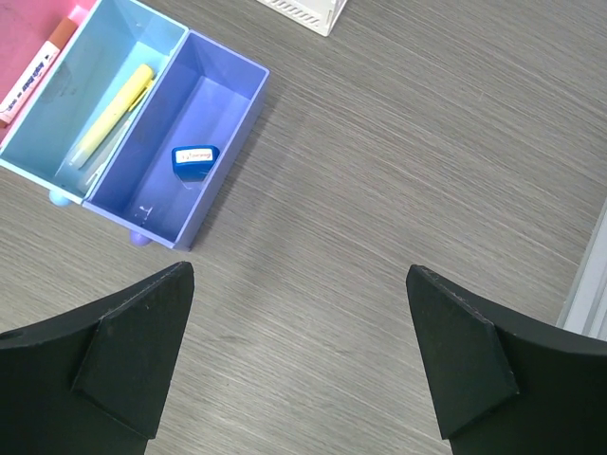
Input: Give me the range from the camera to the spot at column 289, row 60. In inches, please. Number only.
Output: 15
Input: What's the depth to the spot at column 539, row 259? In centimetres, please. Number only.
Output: 39
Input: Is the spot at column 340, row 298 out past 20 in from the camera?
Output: No.
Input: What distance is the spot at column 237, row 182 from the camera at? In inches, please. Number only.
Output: 14
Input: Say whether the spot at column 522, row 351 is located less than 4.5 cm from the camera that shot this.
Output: No.
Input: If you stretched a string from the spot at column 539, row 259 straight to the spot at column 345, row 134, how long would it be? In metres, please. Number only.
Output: 0.24
